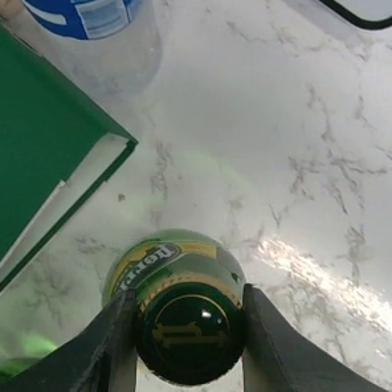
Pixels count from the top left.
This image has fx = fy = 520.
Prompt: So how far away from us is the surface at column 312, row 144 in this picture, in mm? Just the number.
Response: 357

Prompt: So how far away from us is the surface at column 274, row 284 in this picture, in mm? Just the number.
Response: 344

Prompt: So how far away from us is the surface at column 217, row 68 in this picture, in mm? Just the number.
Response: 364

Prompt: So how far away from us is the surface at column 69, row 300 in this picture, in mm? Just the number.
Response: 342

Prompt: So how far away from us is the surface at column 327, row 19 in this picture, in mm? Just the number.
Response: 370

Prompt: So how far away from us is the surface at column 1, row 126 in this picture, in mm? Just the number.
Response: 286

